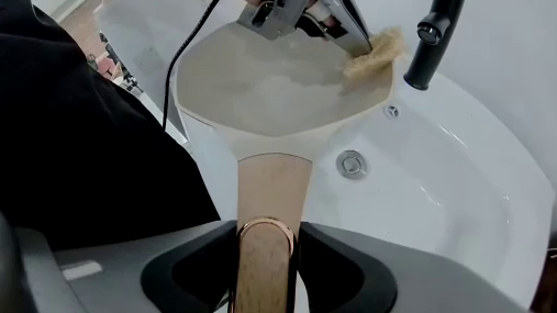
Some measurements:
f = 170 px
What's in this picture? A gripper holds a pale pan by its brown handle over a white sink, while another gripper at the top holds a tan, bristly scrubber against it.
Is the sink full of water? No, the sink looks empty.
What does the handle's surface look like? It has a light brown, wood-like look.
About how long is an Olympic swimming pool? 50 metres
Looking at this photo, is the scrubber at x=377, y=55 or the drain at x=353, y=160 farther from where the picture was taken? drain
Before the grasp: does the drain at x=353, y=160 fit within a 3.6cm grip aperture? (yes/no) No
